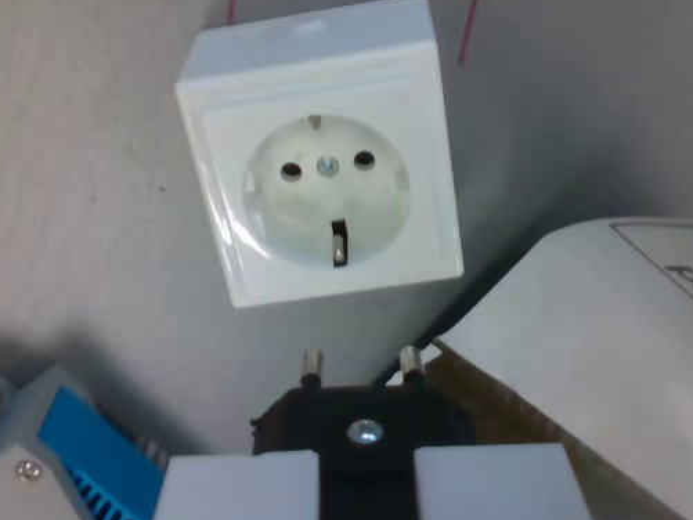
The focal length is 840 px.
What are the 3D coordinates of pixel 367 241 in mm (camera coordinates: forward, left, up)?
(211, -5, 5)

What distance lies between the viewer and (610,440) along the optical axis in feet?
0.938

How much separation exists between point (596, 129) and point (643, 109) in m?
0.014

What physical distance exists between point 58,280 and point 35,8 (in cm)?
8.4

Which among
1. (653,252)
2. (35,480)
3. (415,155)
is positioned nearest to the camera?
(415,155)

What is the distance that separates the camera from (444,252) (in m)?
0.205

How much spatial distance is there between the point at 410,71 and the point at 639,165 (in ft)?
0.319

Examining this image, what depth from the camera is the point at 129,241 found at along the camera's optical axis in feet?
0.854

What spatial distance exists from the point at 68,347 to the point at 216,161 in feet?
0.383

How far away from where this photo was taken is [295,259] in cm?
20.8

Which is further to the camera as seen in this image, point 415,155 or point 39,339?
point 39,339

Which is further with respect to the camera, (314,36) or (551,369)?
(551,369)

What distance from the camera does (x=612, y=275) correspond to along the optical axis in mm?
246

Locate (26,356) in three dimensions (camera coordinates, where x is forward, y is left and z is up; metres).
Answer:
(0.280, 0.106, -0.032)

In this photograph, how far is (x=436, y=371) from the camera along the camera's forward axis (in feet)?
0.895

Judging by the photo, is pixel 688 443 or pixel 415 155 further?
pixel 688 443

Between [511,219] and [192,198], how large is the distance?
9.7 cm

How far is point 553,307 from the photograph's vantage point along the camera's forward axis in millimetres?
257

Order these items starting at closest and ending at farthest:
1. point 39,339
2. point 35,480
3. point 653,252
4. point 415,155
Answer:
point 415,155
point 653,252
point 35,480
point 39,339

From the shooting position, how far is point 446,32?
9.11 inches

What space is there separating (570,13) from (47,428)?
7.67 inches

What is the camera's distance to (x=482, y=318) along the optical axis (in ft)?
0.853

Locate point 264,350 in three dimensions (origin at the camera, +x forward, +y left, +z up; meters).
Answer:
(0.279, 0.027, -0.030)
